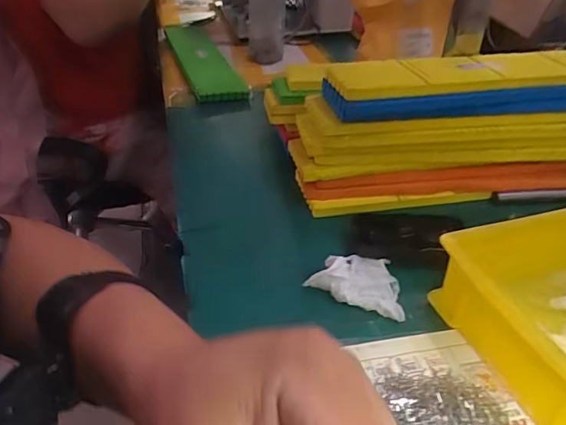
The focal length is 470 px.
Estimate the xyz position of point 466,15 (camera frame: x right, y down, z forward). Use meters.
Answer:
(0.209, -0.226, 0.555)

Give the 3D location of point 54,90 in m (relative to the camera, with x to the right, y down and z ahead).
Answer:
(-0.495, -0.264, 0.993)

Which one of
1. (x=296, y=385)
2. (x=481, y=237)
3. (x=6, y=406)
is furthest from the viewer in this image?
(x=481, y=237)

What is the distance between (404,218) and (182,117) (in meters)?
0.367

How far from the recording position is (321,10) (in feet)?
3.122

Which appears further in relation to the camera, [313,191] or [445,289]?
[313,191]

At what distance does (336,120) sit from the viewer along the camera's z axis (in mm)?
478

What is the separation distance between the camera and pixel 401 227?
0.486m

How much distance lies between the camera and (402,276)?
0.449m

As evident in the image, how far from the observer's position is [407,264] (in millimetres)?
454

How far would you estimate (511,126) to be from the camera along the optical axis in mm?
511

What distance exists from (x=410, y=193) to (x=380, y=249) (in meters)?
0.114

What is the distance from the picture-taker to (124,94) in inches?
38.63

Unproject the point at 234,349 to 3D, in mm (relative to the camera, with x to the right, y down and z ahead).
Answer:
(-19, 52, 179)

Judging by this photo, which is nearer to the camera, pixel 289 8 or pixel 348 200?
pixel 348 200

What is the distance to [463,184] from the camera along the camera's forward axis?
21.32 inches

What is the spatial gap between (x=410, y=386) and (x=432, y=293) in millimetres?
103

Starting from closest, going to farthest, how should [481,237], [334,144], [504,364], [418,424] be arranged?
[418,424] → [504,364] → [481,237] → [334,144]

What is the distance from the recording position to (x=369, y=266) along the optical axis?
44.8 cm

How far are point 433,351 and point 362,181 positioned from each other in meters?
0.201

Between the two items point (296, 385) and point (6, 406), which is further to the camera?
point (6, 406)

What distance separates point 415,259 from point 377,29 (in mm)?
372

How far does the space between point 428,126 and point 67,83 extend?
0.797 metres
